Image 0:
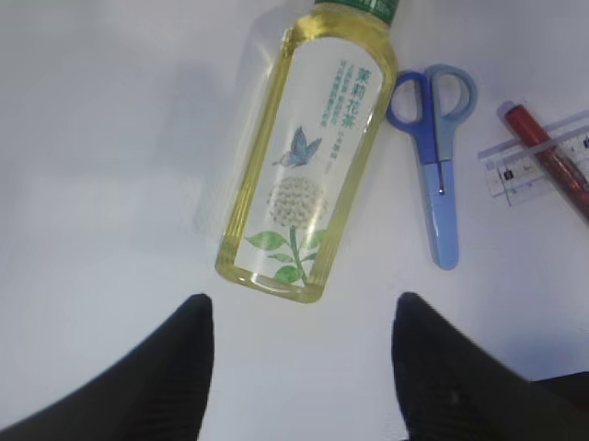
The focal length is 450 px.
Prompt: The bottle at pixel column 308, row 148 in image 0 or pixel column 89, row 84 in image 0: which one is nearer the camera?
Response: the bottle at pixel column 308, row 148 in image 0

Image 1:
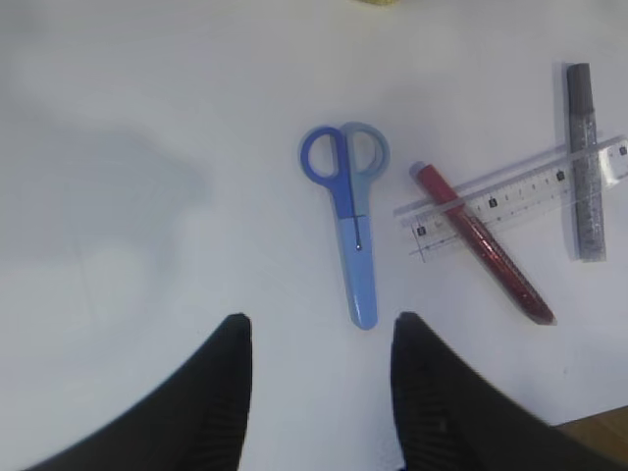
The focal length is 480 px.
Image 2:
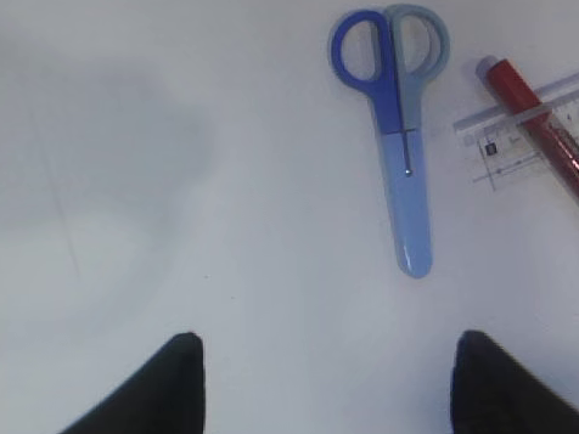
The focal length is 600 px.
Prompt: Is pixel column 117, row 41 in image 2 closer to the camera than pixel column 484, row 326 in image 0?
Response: yes

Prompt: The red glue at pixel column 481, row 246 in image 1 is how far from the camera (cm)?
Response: 29.6 cm

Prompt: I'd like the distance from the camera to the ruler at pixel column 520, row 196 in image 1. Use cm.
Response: 30.2 cm

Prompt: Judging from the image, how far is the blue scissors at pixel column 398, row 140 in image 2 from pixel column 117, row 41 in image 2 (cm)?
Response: 12.6 cm

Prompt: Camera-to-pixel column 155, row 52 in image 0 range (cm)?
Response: 26.2 cm

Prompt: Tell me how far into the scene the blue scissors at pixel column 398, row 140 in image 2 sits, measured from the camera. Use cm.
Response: 26.5 cm

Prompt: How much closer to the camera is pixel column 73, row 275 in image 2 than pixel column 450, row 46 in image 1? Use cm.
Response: 4.3 cm

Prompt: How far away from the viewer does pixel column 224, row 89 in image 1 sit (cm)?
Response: 27.3 cm

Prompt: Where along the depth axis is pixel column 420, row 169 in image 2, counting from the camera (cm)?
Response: 26.8 cm

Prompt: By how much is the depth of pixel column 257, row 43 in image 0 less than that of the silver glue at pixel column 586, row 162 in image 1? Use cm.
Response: 5.0 cm

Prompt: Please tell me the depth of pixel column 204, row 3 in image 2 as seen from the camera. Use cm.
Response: 25.6 cm

